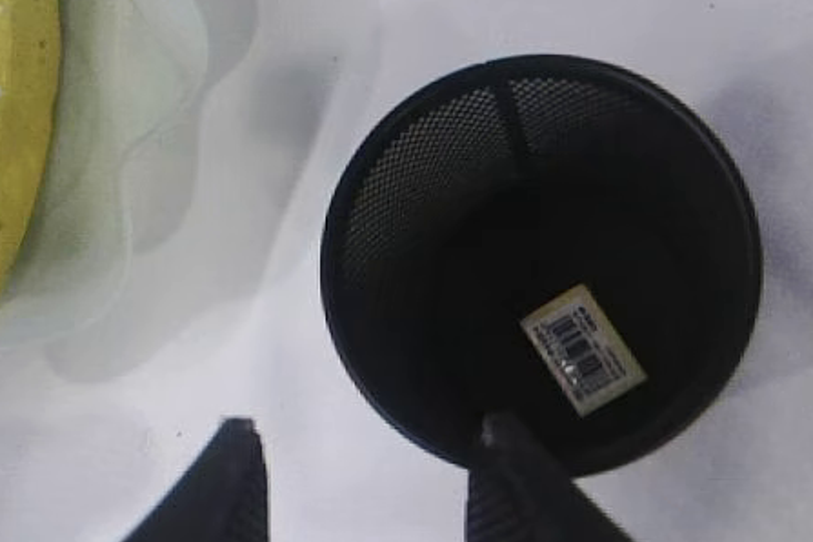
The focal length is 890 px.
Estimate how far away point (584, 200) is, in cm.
26.3
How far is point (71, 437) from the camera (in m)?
0.304
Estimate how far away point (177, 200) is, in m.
0.308
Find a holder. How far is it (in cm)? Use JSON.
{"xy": [421, 180], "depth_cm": 21.3}
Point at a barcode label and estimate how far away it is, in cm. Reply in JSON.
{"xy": [582, 350], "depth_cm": 25.6}
